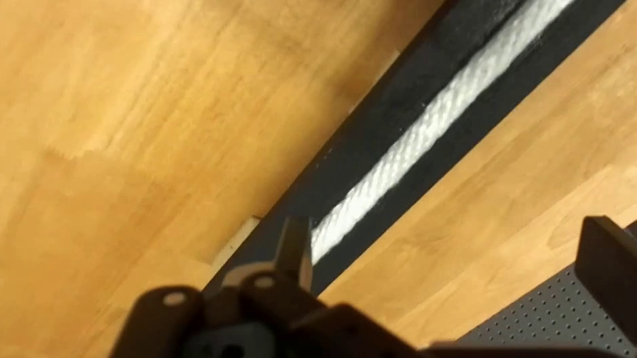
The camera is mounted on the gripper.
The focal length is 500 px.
Prompt: How far back from the lens is the black bar at (359,143)?
Response: 11 inches

Prompt: What depth would a depth sensor at the camera report for the point at (37,16)?
Response: 12 inches

Prompt: Camera distance of the point at (16,126)?
Response: 13 inches

Prompt: which is deeper the point at (594,60) or the point at (158,198)
Response: the point at (158,198)

Prompt: How far off is the point at (283,98) from whoever took this picture?
Response: 13 inches

Prompt: What's the depth of the point at (2,110) in this frame?
Response: 13 inches

Prompt: Check whether the distance from the camera to the point at (478,160) exceeds 6 inches.
Response: yes

